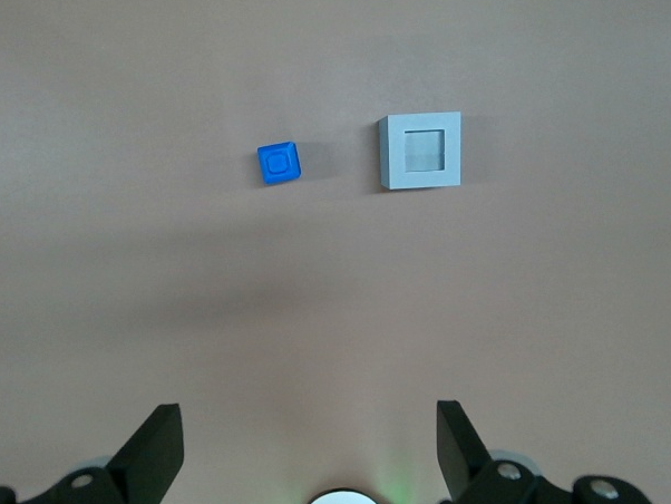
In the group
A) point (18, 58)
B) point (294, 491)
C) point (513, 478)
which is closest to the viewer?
point (513, 478)

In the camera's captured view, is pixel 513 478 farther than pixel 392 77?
No

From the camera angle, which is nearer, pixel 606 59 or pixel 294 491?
pixel 606 59

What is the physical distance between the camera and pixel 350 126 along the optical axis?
59.3 centimetres

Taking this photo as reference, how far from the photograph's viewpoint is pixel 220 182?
604 mm

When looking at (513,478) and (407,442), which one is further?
(407,442)

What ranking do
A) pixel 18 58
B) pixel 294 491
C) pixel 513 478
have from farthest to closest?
pixel 294 491, pixel 18 58, pixel 513 478

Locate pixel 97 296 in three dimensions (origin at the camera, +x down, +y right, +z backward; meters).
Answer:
(0.065, -0.352, -0.635)

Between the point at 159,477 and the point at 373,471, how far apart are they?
0.68m

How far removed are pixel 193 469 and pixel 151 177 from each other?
478 millimetres

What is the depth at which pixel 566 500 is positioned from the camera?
3.74 inches

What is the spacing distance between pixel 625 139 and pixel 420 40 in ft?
1.08

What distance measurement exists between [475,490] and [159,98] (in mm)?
605

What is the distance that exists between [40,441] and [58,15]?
633 millimetres

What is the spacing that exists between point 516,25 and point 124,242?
622 mm

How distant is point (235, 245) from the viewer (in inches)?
24.63

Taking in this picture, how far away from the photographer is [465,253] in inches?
25.20

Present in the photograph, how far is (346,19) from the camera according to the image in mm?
561

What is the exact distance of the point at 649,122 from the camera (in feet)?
1.98

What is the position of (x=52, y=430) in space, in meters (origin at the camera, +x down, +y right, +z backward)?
(0.286, -0.451, -0.684)

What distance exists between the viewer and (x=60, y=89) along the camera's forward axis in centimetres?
56.9

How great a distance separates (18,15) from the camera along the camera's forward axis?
54.6 cm

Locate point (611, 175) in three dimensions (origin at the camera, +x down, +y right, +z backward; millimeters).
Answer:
(-112, 405, -621)
